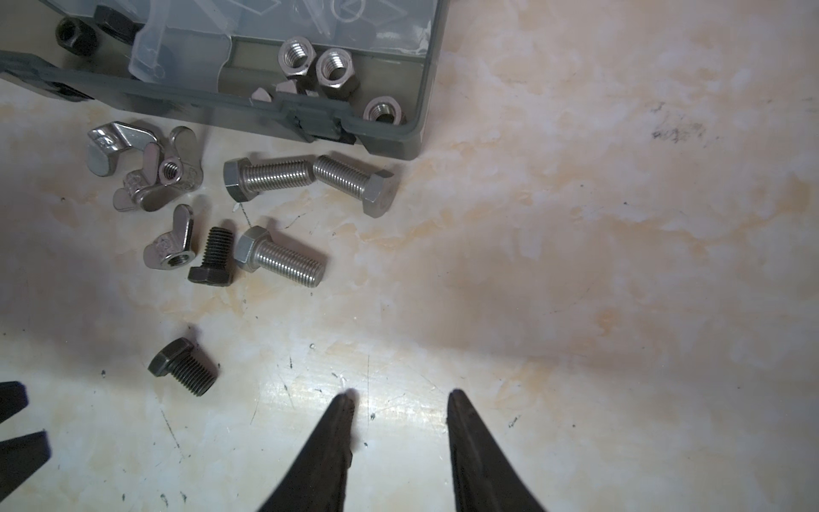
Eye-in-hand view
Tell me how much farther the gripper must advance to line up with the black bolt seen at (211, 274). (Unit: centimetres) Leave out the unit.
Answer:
9
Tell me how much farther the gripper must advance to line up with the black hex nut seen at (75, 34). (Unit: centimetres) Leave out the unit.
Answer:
20
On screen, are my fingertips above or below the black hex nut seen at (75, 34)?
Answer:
below
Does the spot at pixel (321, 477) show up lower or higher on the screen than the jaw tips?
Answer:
lower
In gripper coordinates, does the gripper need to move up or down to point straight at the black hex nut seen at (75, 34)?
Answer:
up
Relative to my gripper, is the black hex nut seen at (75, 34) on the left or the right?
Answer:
left
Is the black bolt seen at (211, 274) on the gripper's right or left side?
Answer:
left
